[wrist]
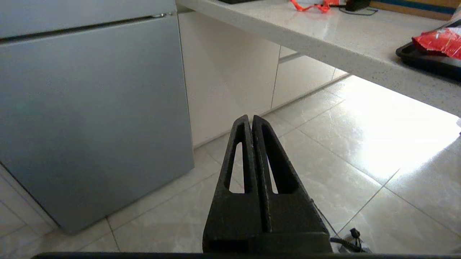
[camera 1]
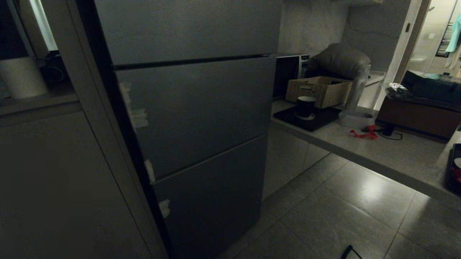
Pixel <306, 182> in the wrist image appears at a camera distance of 1.179m.
